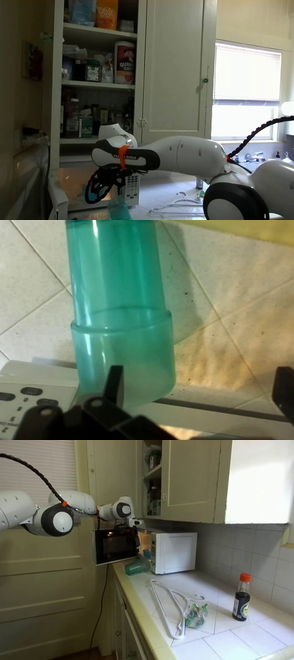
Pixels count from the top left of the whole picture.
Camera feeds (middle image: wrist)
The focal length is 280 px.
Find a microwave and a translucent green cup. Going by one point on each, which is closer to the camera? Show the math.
Microwave: pixel (35, 373), depth ≈ 27.5 cm
Translucent green cup: pixel (119, 284), depth ≈ 20.0 cm
Comparison: 20.0 < 27.5
Closer to the camera: translucent green cup
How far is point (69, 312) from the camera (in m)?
0.28
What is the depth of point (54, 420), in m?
0.10
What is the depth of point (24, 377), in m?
0.27
